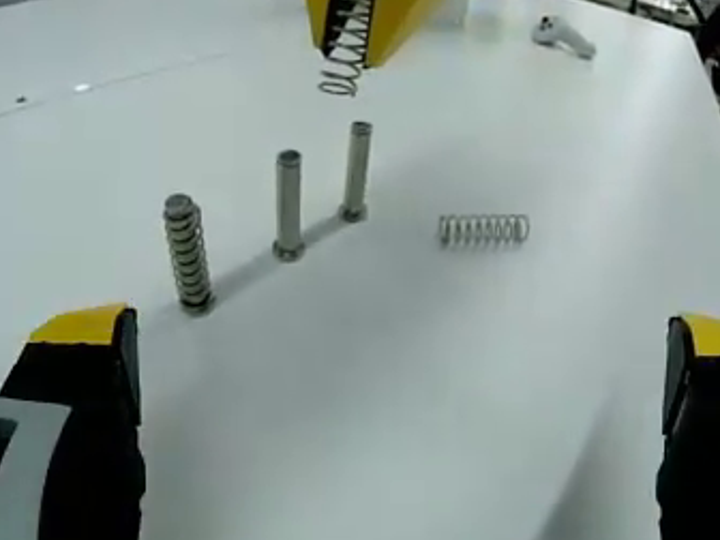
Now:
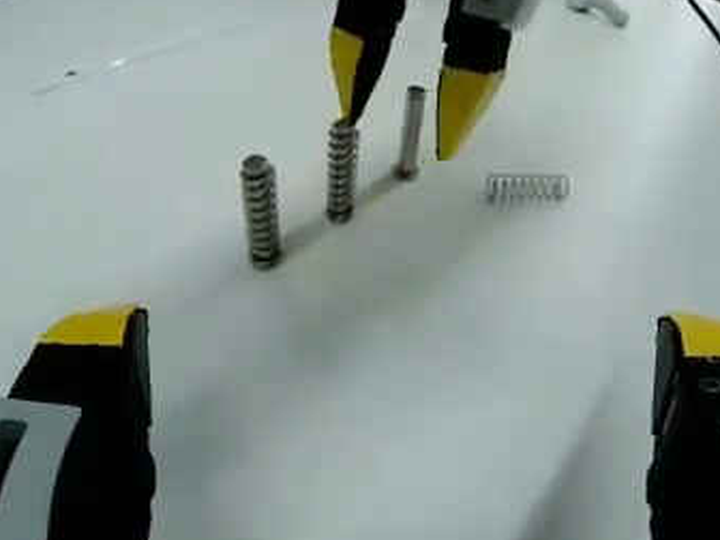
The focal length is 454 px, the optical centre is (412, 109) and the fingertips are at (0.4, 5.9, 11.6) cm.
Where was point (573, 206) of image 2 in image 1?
[537, 244]
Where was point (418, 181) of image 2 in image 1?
[367, 221]
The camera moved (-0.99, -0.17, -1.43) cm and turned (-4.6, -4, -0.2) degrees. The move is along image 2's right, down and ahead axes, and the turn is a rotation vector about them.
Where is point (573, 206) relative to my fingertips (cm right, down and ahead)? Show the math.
Match in image 1: (537, 244)
Lens distortion: small
Without the rotation = (537, 244) rotated by (4.6, 4, 0.2) degrees = (568, 208)
Shift in x = 568 - 573 = -5 px, too small to triangulate
Estimated depth ≈ 27.1 cm
Right of the camera ≈ 10.3 cm
Down from the camera ≈ 6.2 cm
Offset = (right, down, depth) - fingertips = (10.3, 6.2, 27.1) - (0.4, 5.9, 11.6) = (9.9, 0.3, 15.5) cm
Between the fingers? no
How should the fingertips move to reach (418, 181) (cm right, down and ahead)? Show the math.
Match in image 1: (367, 221)
Lens distortion: too large to triangulate
Estimated depth ≈ 28.0 cm
Right of the camera = (x - centre x) * depth / focal length = (418 - 412) * 28.0 / 454 = 0.4 cm
Down from the camera = (y - centre y) * depth / focal length = (181 - 109) * 28.0 / 454 = 4.4 cm
Offset = (right, down, depth) - fingertips = (0.4, 4.4, 28.0) - (0.4, 5.9, 11.6) = (0.0, -1.5, 16.4) cm
Between the fingers? no
